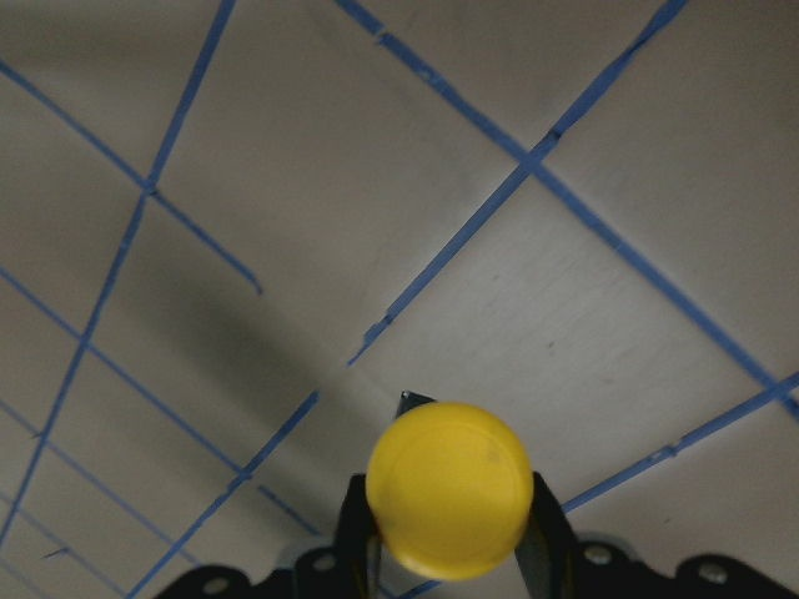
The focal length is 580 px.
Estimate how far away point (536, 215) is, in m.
0.41
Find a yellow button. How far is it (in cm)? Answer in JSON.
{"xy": [447, 473], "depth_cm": 14.5}
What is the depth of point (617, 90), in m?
0.36
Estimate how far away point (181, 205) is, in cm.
51.4
